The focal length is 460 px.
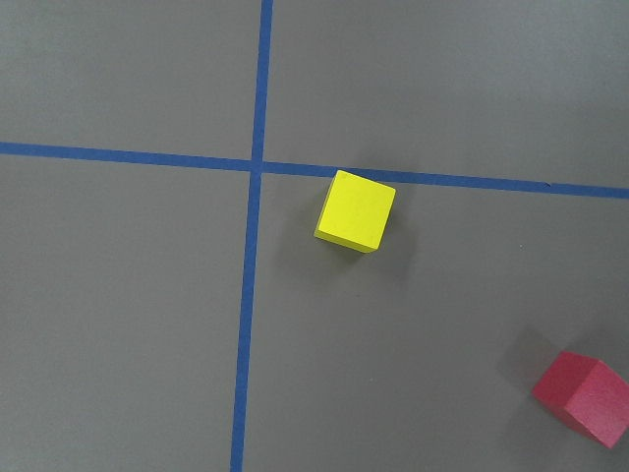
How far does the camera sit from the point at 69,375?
37.5 centimetres

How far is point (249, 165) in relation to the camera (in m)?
0.399

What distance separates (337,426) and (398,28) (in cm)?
36.0

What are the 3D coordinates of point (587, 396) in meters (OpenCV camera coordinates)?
(0.213, 0.124, 0.355)

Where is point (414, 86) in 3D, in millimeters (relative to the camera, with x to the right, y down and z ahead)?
(91, -139, 416)

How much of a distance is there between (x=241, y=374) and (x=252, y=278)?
3.18 inches

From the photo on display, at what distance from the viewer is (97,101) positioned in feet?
1.288

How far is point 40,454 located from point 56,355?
80 millimetres

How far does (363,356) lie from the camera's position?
1.297ft

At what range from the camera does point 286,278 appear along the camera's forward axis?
0.395 metres

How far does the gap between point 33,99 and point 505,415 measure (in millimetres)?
492

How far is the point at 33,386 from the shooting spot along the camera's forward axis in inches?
14.65

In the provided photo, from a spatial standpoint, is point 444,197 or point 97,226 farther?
point 444,197

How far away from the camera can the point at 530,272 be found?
1.354ft

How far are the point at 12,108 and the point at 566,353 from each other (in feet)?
1.721

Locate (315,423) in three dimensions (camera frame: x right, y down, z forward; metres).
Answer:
(0.001, 0.158, 0.388)

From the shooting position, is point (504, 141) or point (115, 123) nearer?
point (115, 123)

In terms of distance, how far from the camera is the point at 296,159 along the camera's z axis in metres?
0.403

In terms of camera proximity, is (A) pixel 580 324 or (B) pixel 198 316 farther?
(A) pixel 580 324

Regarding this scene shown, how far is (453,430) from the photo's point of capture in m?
0.397

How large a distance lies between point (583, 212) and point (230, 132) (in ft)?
1.083
